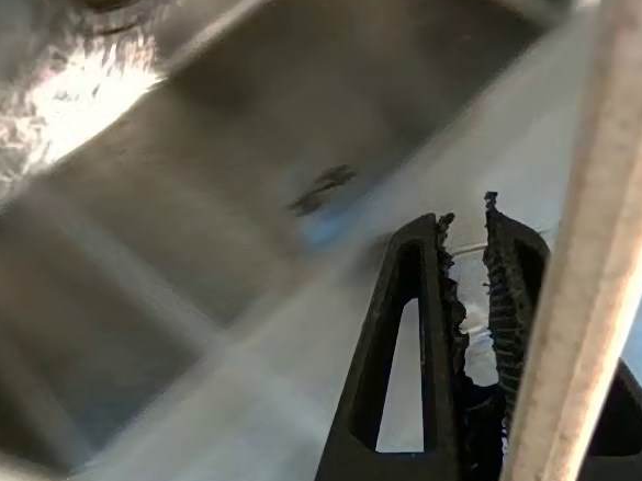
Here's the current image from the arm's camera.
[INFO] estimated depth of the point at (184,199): 53 cm
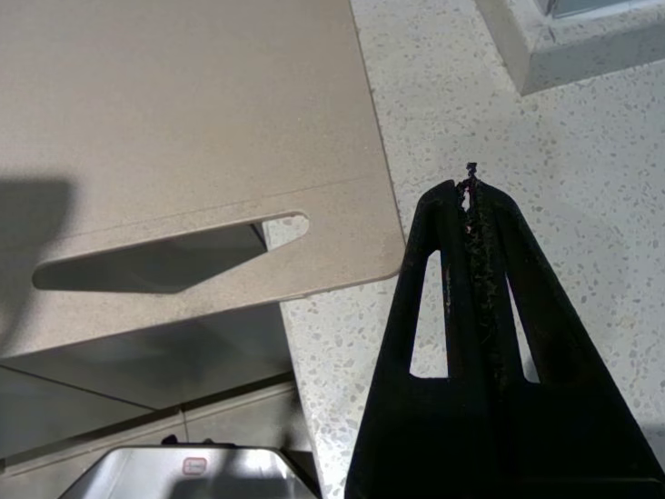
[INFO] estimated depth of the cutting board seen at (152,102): 36 cm
